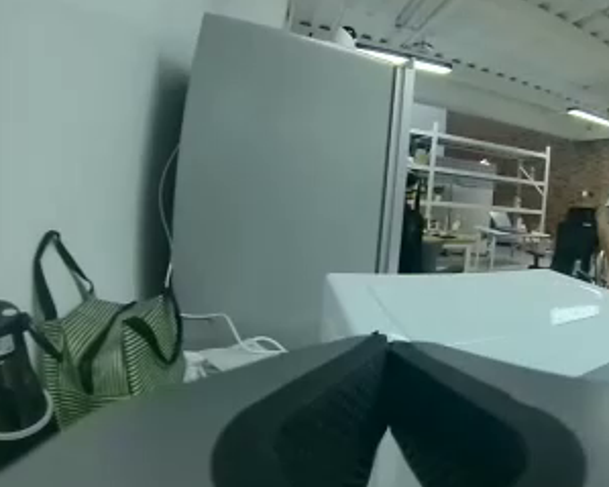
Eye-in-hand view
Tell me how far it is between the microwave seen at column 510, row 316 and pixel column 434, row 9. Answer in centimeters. Just about 322.5 cm.
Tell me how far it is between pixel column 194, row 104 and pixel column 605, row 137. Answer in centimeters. Just about 563.0 cm.
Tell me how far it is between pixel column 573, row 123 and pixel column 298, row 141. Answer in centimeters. Just about 550.6 cm.
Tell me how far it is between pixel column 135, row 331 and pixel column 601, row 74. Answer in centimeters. Just about 489.6 cm.
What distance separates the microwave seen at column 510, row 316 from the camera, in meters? Around 0.324 m.
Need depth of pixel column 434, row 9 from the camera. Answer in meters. Around 2.259 m.
